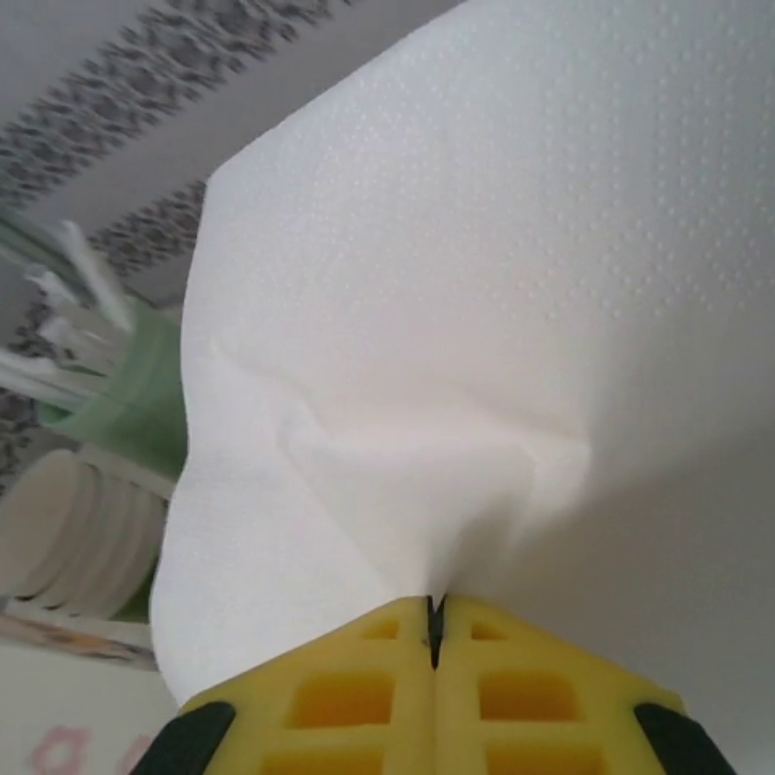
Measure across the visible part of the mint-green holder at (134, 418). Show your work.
True size ≈ 9.8 cm
Opposite edges: (105, 449), (161, 313)
Size in the image = sqrt((161 - 105)^2 + (449 - 313)^2) = 147 px
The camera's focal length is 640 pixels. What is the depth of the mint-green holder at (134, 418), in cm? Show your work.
Distance from the camera = focal length * true size / size in the image = 640 * 9.8 / 147 = 42.7 cm
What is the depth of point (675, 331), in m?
0.079
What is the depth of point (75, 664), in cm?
17.5
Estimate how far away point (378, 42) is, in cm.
45.5
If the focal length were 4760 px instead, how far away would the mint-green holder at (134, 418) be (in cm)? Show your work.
Distance from the camera = focal length * true size / size in the image = 4760 * 9.8 / 147 = 317.3 cm
